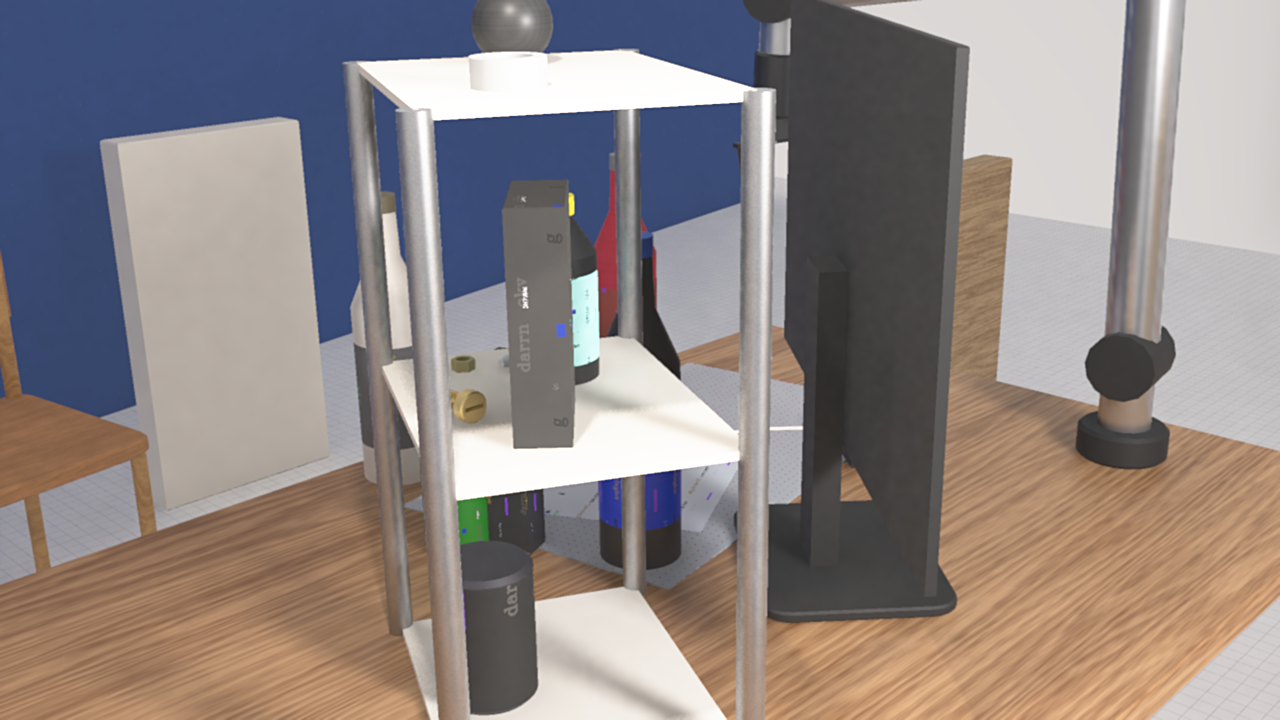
Q1. Who is nearer to the camera, pixel [431, 2] or the monitor at [869, 312]?
A1. The monitor at [869, 312].

Q2. Who is nearer to the camera, the can at [499, 626] or pixel [769, 597]?
A2. The can at [499, 626].

Q3. Please tell me the depth of the nut at [463, 364] as seen from the camera. Report lengths in cm. A rough figure will do. Don't use digits.
A3. One hundred three centimetres.

